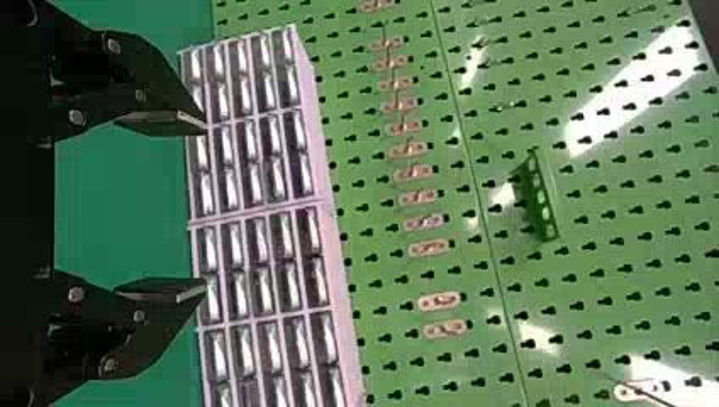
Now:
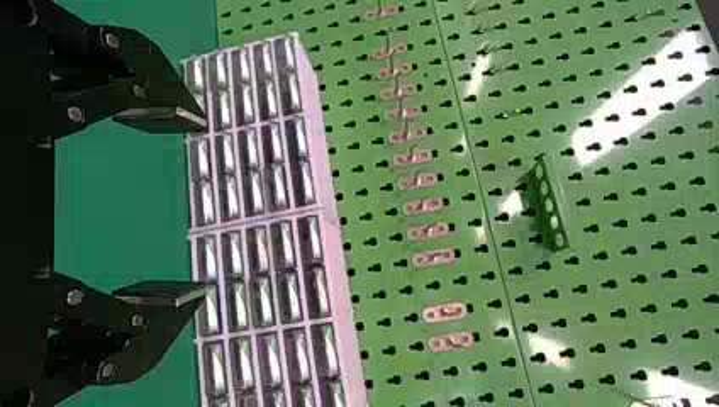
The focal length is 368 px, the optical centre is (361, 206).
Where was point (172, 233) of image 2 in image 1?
[172, 226]
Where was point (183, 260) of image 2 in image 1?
[184, 252]
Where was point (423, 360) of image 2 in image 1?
[417, 347]
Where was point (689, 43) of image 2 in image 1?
[679, 38]
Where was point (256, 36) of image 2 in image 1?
[252, 26]
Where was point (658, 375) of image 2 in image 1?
[641, 359]
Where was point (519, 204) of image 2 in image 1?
[512, 196]
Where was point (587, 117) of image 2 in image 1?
[579, 111]
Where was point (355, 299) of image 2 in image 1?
[352, 288]
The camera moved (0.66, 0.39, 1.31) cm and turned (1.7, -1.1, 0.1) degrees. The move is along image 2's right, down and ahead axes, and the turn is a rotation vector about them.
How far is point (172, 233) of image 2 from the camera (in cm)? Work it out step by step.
Match in image 1: (172, 226)
Lens distortion: small
Without the rotation = (172, 226) rotated by (-1.7, 1.1, -0.1) degrees = (181, 237)
Shift in x = 181 - 172 = 9 px, too small to triangulate
Depth ≈ 55.2 cm
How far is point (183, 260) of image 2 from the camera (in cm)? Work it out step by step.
Match in image 1: (184, 252)
Lens distortion: small
Without the rotation = (184, 252) rotated by (-1.7, 1.1, -0.1) degrees = (192, 263)
Shift in x = 192 - 183 = 9 px, too small to triangulate
Depth ≈ 56.7 cm
